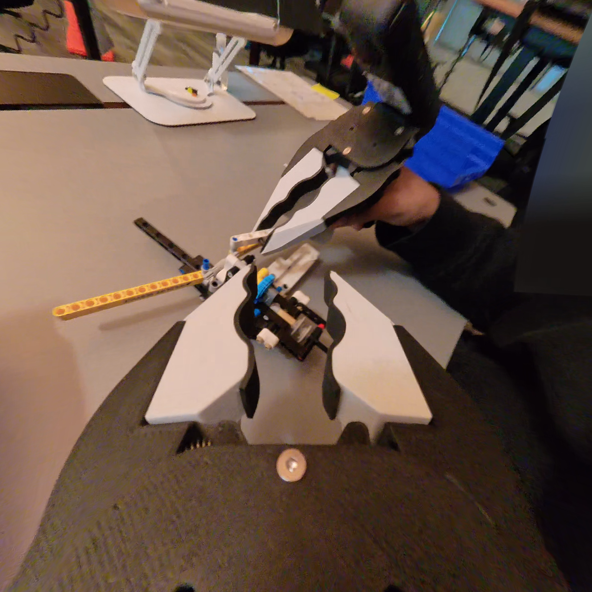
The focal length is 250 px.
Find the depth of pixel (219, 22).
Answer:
33.7 cm
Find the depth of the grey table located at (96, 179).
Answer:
28.3 cm
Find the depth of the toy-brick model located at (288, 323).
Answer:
19.9 cm
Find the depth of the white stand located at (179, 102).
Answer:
43.7 cm
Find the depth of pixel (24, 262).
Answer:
20.5 cm
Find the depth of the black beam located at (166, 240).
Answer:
23.9 cm
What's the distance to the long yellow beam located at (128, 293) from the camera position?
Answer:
18.2 cm
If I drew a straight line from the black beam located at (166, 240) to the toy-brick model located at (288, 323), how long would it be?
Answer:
14.6 cm
